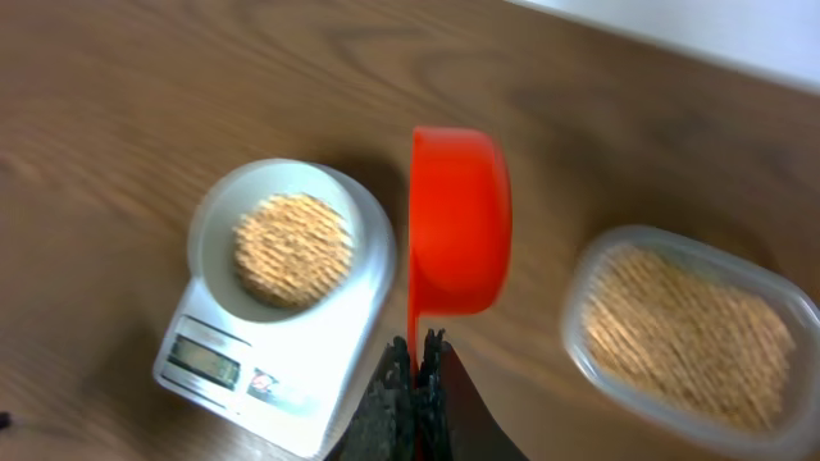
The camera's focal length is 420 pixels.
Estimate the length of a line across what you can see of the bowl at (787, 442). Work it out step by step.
Physical span: about 12.6 cm
Edge pixels: (667, 427), (736, 258)
Apparent span = sqrt((736 - 667)^2 + (427 - 258)^2) = 183 px
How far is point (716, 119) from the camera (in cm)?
38.2
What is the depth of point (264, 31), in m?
0.430
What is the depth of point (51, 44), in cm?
44.1
